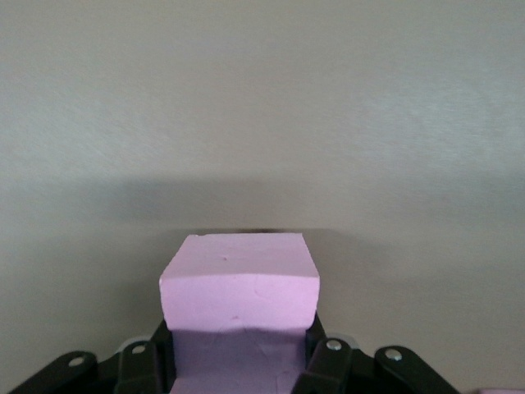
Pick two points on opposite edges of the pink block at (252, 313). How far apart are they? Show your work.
True span ~ 5.8 cm
Endpoints: (164, 313), (314, 313)
Apparent span = 314 - 164 = 150 px
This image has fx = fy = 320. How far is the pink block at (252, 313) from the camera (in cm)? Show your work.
Depth = focal length * true span / apparent span = 320 * 5.8 / 150 = 12.4 cm
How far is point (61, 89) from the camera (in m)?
0.217
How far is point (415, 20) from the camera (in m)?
0.187
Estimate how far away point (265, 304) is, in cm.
12.0
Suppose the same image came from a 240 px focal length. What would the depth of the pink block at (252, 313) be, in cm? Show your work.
Depth = focal length * true span / apparent span = 240 * 5.8 / 150 = 9.3 cm
